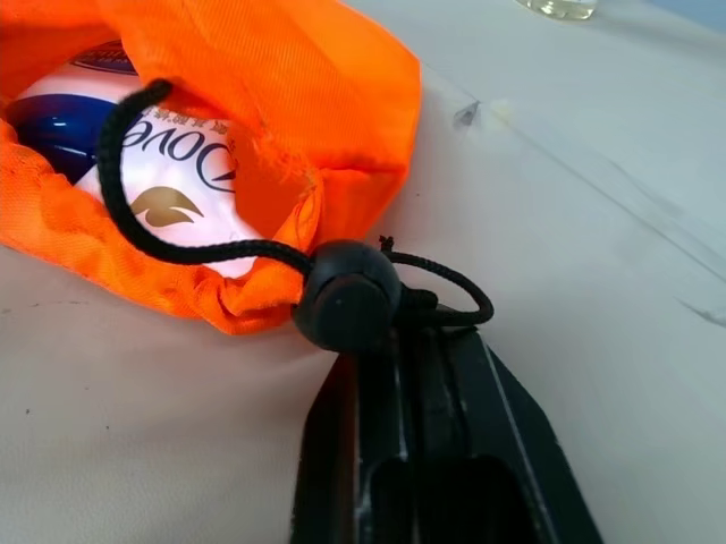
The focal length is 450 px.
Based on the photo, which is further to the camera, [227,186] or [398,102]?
[398,102]

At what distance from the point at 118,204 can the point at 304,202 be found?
30mm

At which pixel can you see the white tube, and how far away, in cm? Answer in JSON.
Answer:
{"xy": [170, 187], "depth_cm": 10.8}

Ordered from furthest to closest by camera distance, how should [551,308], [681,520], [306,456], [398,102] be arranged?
[398,102] > [551,308] > [681,520] > [306,456]

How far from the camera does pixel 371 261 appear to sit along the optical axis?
0.067 m

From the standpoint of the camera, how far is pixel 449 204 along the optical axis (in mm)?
145

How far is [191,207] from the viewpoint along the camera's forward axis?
0.350 feet

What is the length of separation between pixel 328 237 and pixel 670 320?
0.344ft

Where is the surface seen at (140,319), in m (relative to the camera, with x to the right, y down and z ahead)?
(-0.048, 0.010, 0.099)

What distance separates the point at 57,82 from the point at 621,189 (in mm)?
193

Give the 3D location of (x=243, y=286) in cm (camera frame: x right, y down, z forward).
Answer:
(-2.1, 0.2, 8.2)

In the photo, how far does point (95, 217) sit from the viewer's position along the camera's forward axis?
0.326 ft

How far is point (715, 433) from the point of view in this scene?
10.1cm

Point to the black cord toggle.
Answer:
(345, 297)

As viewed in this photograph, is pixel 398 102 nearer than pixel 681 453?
No

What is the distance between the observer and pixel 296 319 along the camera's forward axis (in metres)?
0.070

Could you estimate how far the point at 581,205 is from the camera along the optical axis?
16.0cm

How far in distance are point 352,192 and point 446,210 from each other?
5.5cm

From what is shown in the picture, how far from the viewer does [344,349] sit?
69 mm
